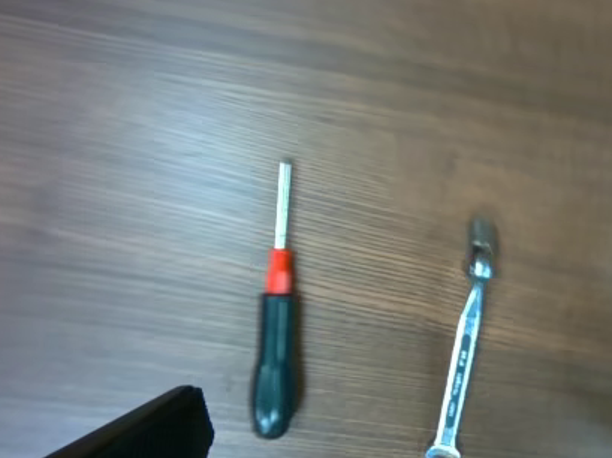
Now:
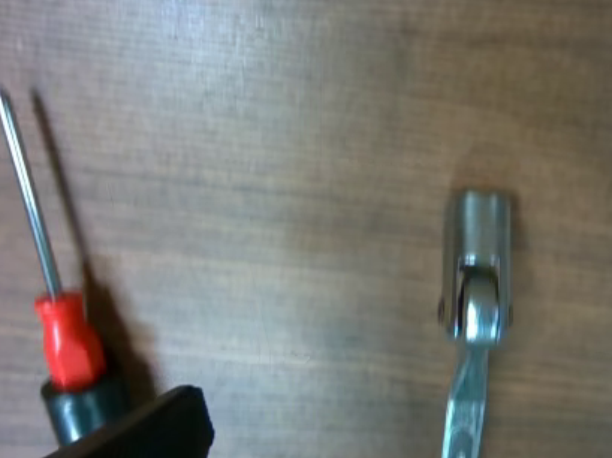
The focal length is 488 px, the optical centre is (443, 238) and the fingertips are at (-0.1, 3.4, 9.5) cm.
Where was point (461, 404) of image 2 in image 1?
[468, 318]
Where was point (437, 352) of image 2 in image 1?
[452, 304]
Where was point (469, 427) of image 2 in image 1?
[471, 333]
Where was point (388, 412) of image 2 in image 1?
[423, 338]
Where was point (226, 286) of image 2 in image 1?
[354, 258]
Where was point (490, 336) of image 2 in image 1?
[485, 276]
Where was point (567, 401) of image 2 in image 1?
[516, 341]
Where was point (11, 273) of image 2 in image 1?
[253, 240]
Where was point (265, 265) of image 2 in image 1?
[375, 250]
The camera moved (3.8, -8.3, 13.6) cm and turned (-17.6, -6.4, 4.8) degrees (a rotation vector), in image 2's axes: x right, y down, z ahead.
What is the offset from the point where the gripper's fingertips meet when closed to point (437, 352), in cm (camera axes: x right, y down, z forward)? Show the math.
Same point in image 1: (452, 304)
Lens distortion: small
With the camera's turn undone = (452, 304) rotated by (17.6, 6.4, -4.8) degrees = (507, 149)
Parallax in y = 149 - 352 = -203 px
Pixels from centre = 149 - 238 = -89 px
Depth = (focal length · move down - pixels from centre · move ahead) / parallax = (488 · (-8.3) - (-89) · 13.6) / (-203) = (-4050.4 - (-1210.4)) / (-203) = -2840 / (-203) = 14.0 cm
Right of the camera = (x - centre x) · depth / focal length = (437 - 443) · 14.0 / 488 = -0.2 cm
Down from the camera = (y - centre y) · depth / focal length = (352 - 238) · 14.0 / 488 = 3.3 cm
From the fingertips = (right, down, depth) - fingertips = (-0.2, 3.3, 14.0) - (-0.1, 3.4, 9.5) = (-0.1, -0.1, 4.5) cm
Is that point where the fingertips would close? no
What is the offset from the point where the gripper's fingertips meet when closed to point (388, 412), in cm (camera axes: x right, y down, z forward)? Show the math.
Same point in image 1: (423, 338)
Lens distortion: small
With the camera's turn undone = (423, 338) rotated by (17.6, 6.4, -4.8) degrees = (480, 186)
Parallax in y = 186 - 412 = -226 px
Pixels from centre = 186 - 238 = -52 px
Depth = (focal length · move down - pixels from centre · move ahead) / parallax = (488 · (-8.3) - (-52) · 13.6) / (-226) = (-4050.4 - (-707.2)) / (-226) = -3343.2 / (-226) = 14.8 cm
Right of the camera = (x - centre x) · depth / focal length = (388 - 443) · 14.8 / 488 = -1.7 cm
Down from the camera = (y - centre y) · depth / focal length = (412 - 238) · 14.8 / 488 = 5.3 cm
From the fingertips = (right, down, depth) - fingertips = (-1.7, 5.3, 14.8) - (-0.1, 3.4, 9.5) = (-1.6, 1.9, 5.3) cm
Is that point where the fingertips would close? no
